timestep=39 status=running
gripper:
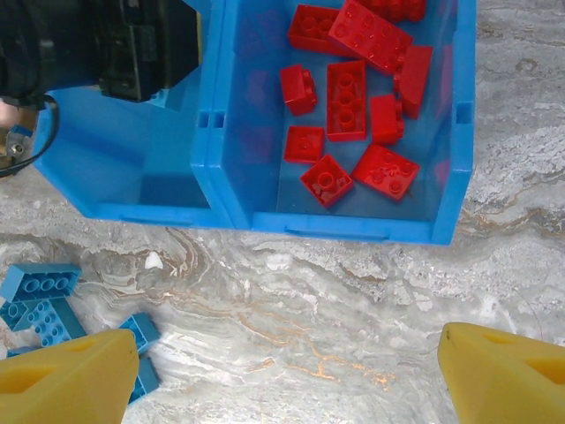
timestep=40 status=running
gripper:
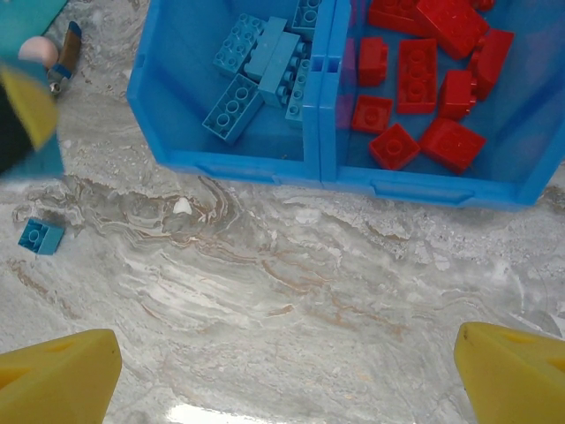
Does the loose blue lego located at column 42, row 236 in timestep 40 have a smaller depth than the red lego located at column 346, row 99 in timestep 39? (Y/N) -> N.
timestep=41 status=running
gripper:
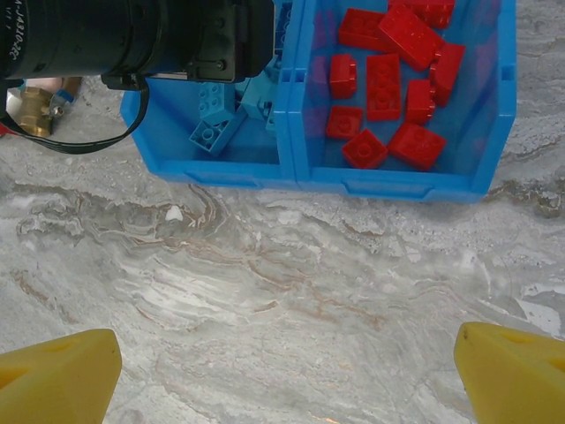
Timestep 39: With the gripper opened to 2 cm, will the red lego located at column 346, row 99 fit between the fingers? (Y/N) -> N.
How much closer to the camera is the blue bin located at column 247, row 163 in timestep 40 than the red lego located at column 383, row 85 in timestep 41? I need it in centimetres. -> 5.4 cm.
